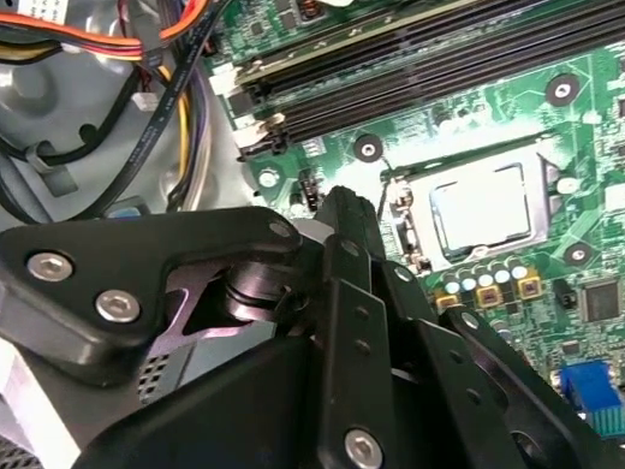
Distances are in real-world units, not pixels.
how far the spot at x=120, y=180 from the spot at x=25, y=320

Approx. 12.9 centimeters.

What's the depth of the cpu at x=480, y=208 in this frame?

Approx. 19.9 centimeters.

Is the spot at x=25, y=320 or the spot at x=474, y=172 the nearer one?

The spot at x=25, y=320.

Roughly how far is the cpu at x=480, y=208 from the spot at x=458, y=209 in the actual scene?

Approx. 0.9 centimeters.

